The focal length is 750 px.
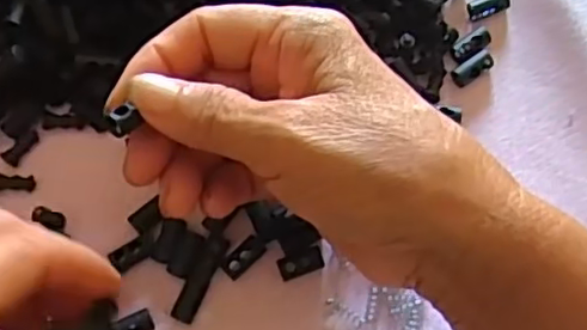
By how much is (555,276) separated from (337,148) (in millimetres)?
76

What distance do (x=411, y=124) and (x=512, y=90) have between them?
0.384 ft

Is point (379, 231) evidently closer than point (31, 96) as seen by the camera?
Yes

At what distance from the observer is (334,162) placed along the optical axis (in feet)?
0.722

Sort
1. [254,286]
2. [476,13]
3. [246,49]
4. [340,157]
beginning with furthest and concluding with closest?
[476,13] > [254,286] > [246,49] > [340,157]

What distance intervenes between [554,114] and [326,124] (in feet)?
0.464

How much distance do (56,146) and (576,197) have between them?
221 millimetres

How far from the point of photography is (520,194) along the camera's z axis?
8.95 inches

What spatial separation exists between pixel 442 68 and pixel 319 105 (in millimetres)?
116

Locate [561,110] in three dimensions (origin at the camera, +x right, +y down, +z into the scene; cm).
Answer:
(11.7, -2.4, 32.0)

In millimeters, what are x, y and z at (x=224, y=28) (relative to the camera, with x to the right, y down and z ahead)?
(-23, -47, 256)

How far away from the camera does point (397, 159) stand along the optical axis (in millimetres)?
220

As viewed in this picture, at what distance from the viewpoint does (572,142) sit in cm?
31.5

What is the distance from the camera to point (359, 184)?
0.221 m

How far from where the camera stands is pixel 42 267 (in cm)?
24.1

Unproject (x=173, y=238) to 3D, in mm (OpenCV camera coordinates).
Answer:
(-48, 29, 306)

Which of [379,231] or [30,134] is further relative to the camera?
[30,134]

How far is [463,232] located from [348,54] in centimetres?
6.7

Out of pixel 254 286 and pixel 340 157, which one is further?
pixel 254 286

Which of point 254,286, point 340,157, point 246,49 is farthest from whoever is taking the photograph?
point 254,286

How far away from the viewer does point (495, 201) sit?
0.731 feet

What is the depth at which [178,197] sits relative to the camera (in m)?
0.255

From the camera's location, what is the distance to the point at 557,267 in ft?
0.726
